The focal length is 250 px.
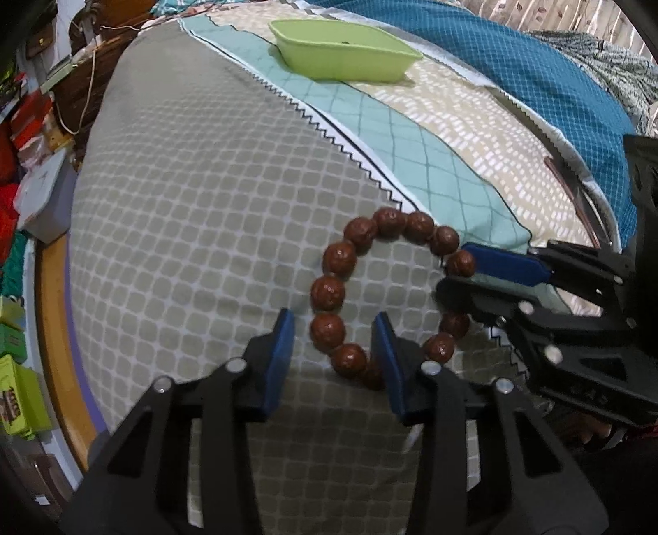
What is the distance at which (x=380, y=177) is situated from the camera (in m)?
0.154

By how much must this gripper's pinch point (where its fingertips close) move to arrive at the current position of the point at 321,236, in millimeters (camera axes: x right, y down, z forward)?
(-5, -48, 1)

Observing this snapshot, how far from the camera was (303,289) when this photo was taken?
11.9 cm

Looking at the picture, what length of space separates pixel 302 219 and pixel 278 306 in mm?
48

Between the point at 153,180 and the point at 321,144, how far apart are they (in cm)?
11.9

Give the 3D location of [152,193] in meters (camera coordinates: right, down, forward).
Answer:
(-0.115, -0.044, 0.128)

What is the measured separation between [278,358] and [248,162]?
12.1 cm

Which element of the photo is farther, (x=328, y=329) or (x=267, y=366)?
(x=328, y=329)

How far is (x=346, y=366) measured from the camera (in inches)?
4.02

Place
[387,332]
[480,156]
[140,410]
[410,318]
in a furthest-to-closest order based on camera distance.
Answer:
[480,156] > [410,318] > [387,332] > [140,410]

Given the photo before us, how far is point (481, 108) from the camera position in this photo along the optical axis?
10.49 inches

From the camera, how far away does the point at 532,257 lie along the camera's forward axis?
0.375 ft

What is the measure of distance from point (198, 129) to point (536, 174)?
0.346 m

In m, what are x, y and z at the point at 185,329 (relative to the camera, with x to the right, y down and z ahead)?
(-0.068, 0.032, 0.101)

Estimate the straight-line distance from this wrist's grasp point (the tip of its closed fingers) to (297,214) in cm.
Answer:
6.3

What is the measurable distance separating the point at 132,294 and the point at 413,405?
0.448 ft

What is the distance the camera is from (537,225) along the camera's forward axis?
166mm

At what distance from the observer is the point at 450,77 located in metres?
0.303

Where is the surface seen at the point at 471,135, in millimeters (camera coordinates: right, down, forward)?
(144, -130, 210)

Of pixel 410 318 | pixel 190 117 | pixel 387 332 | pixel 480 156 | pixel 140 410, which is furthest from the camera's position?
pixel 480 156

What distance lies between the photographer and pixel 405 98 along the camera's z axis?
0.224 metres

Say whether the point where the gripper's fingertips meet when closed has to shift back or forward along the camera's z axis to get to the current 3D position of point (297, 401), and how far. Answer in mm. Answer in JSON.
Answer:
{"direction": "back", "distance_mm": 33}

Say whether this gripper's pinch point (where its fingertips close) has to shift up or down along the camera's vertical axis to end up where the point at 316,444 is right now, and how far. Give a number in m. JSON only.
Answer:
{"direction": "down", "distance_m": 0.047}

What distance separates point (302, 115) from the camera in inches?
6.95

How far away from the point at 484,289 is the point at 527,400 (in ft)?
0.201

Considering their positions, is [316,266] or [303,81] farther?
[303,81]

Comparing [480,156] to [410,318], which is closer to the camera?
[410,318]
